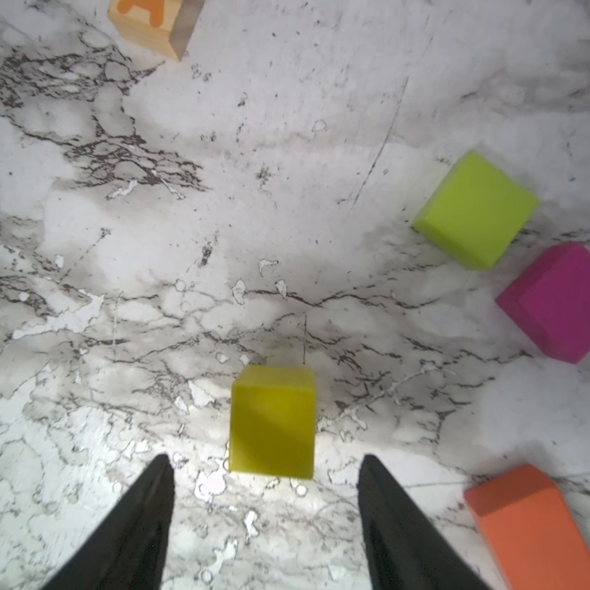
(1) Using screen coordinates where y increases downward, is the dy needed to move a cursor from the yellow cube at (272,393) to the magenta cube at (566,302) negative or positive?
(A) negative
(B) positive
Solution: A
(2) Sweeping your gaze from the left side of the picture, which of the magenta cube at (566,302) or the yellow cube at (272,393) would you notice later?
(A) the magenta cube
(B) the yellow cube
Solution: A
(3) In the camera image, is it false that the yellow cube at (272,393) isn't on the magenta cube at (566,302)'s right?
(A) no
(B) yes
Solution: A
